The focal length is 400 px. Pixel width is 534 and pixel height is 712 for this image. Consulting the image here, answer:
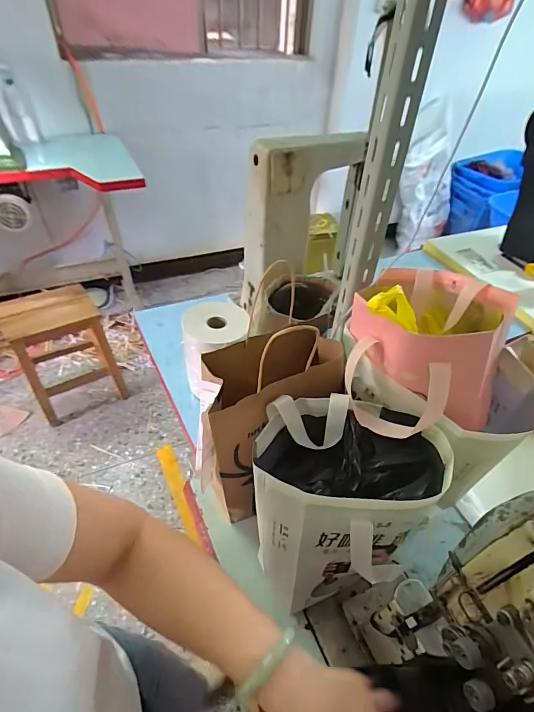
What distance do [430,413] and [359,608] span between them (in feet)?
1.094

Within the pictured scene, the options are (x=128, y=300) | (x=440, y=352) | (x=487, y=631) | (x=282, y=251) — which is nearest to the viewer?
(x=487, y=631)

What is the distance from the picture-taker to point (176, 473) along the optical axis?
5.017 ft

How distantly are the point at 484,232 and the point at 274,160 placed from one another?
1.079 m

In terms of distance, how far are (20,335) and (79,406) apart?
510 mm

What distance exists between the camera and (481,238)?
1.542 meters

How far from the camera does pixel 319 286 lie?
3.285 ft

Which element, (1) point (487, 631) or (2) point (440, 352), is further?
(2) point (440, 352)

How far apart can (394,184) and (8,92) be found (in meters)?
1.864

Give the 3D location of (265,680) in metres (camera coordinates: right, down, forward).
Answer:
(-0.001, 0.255, 0.270)

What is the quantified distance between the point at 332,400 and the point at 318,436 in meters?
0.063

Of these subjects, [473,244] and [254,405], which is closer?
[254,405]

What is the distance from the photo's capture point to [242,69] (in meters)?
1.874

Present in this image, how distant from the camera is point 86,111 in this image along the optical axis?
6.556ft

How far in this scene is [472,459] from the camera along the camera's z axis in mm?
492

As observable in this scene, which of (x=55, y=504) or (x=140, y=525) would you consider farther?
(x=140, y=525)

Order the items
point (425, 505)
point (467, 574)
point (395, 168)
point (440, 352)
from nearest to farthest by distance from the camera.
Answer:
point (467, 574)
point (425, 505)
point (440, 352)
point (395, 168)

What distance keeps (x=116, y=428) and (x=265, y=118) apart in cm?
150.9

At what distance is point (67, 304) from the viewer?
158.2cm

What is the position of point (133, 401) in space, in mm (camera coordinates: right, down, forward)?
(-613, 236, 1870)

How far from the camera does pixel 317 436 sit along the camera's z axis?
546 millimetres

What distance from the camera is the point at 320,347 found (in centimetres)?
54.9

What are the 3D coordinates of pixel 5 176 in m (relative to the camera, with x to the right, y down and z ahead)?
(-0.958, -0.623, 1.675)
